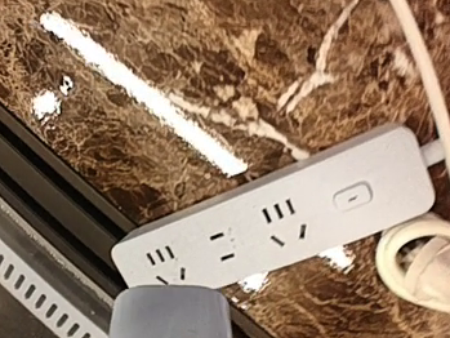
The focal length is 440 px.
If the image were flipped so that up becomes down, which side of the plug @ <437, 274> would the strip @ <277, 226> be on, left or right?
left
Wiping the photo from its left edge toward its right edge, which gets reached sooner, the strip @ <277, 226> or the plug @ <437, 274>?
the strip
